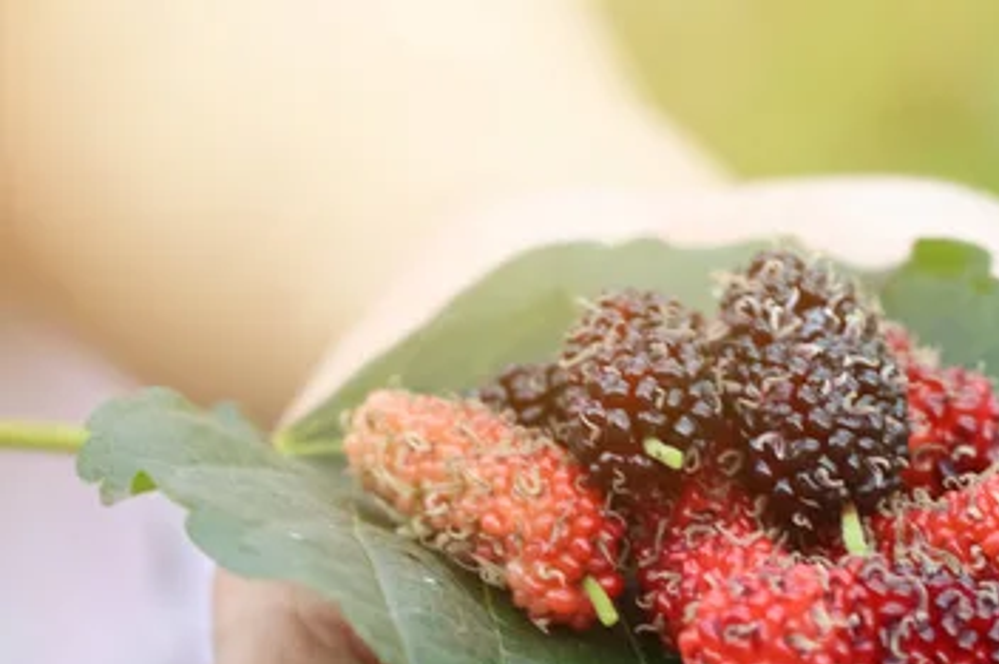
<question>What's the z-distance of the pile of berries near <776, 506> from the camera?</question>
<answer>Looks like 0.227 meters.</answer>
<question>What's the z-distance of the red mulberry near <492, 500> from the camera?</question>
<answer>Looks like 0.222 meters.</answer>
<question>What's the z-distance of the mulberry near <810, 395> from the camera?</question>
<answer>Looks like 0.225 meters.</answer>
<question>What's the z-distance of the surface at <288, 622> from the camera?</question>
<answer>Looks like 0.232 meters.</answer>
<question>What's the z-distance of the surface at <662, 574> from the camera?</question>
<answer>Looks like 0.224 meters.</answer>
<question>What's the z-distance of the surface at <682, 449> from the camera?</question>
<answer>Looks like 0.228 meters.</answer>
